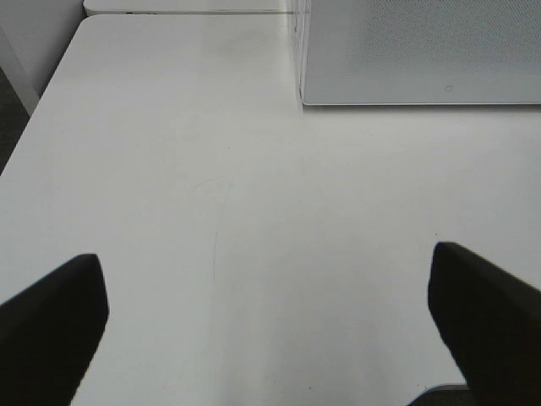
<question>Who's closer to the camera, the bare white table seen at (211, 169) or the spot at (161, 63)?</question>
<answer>the bare white table seen at (211, 169)</answer>
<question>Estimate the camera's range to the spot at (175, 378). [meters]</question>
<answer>0.338 meters</answer>
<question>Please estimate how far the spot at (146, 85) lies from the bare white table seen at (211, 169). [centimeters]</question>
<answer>18.8 centimeters</answer>
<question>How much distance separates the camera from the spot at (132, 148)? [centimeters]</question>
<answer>50.6 centimeters</answer>
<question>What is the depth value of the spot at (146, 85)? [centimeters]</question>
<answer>58.5 centimeters</answer>
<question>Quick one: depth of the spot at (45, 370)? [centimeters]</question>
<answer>9.1 centimeters</answer>
